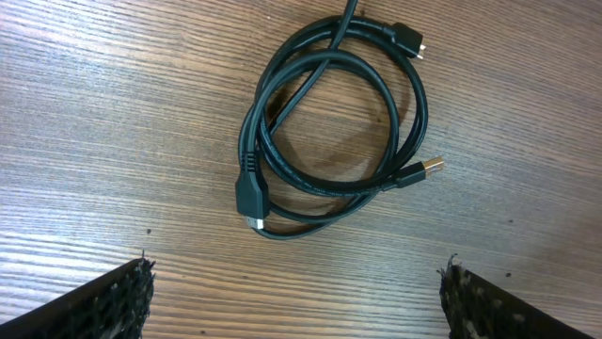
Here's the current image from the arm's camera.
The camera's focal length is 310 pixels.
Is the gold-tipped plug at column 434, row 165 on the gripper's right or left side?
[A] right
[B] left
A

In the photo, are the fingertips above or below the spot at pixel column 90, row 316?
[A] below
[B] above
B

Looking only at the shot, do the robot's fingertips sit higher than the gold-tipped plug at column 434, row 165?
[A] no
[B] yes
A

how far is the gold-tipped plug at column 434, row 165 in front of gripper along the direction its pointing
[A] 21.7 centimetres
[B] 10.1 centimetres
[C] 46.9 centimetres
B

